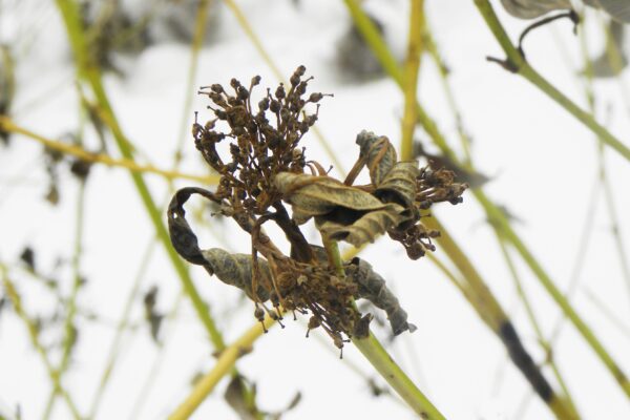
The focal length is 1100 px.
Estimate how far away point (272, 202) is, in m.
0.30
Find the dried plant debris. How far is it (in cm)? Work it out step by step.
Location: (309, 196)
Edge pixels: (195, 121), (414, 327)
Size in the image = sqrt((414 - 195)^2 + (327 - 121)^2) = 301 px
Physical size: about 8.3 cm
Distance = focal length * physical size / size in the image = 1100 * 8.3 / 301 = 30.3 cm
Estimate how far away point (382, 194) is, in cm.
29.6
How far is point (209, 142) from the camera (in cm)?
30.5
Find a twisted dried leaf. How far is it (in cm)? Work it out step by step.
Location: (323, 197)
Edge pixels: (275, 186), (380, 209)
Size in the image = sqrt((380 - 275)^2 + (209 - 186)^2) = 107 px
Physical size: about 2.8 cm
Distance = focal length * physical size / size in the image = 1100 * 2.8 / 107 = 28.8 cm
